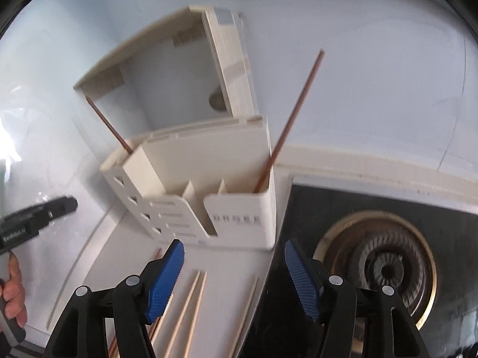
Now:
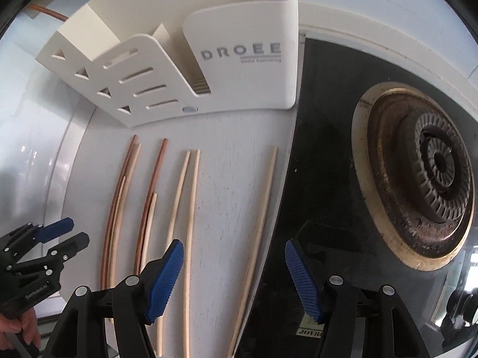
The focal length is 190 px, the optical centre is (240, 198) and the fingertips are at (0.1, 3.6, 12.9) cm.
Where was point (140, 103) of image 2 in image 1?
[169, 230]
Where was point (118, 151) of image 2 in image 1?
[145, 255]
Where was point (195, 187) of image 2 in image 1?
[200, 295]
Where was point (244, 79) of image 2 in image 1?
[239, 233]
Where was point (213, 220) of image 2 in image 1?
[210, 318]
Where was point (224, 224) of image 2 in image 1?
[217, 321]
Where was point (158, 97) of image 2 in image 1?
[183, 230]
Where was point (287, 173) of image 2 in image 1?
[262, 294]
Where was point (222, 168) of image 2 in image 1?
[220, 286]
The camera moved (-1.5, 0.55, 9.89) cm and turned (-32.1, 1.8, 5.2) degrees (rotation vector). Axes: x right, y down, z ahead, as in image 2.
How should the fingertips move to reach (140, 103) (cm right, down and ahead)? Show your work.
Match in image 1: (169, 230)
Lens distortion: too large to triangulate
Depth ≈ 16.0 cm
Right of the camera ≈ -10.4 cm
Down from the camera ≈ -9.9 cm
Offset = (right, down, depth) − fingertips = (-10.4, -9.9, 16.0) − (0.1, 3.6, 12.9) = (-10.5, -13.5, 3.1) cm
Would the fingertips close on that exact spot? no
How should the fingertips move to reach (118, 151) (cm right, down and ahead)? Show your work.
Match in image 1: (145, 255)
Lens distortion: too large to triangulate
Depth ≈ 19.2 cm
Right of the camera ≈ -14.8 cm
Down from the camera ≈ -5.8 cm
Offset = (right, down, depth) − fingertips = (-14.8, -5.8, 19.2) − (0.1, 3.6, 12.9) = (-14.9, -9.4, 6.3) cm
Would the fingertips close on that exact spot? no
